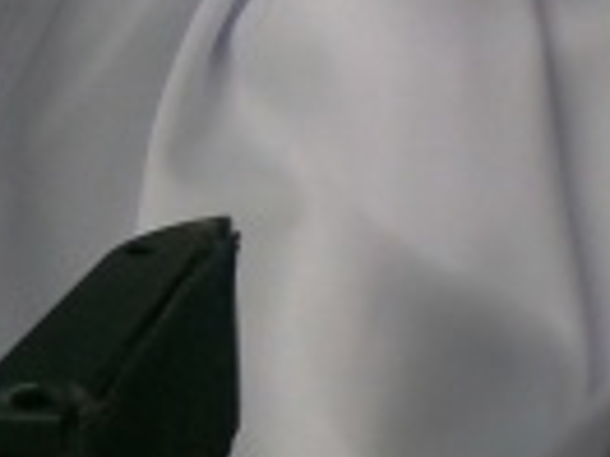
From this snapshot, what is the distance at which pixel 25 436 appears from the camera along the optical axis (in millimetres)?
67

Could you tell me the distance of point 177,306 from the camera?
8.3 centimetres

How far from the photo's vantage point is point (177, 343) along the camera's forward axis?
83 millimetres

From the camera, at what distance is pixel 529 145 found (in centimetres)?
11.7

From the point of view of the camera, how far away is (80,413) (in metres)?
0.07

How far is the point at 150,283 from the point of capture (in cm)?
8.6

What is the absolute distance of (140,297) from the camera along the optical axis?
0.273ft

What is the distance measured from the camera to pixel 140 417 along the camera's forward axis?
7.5 cm
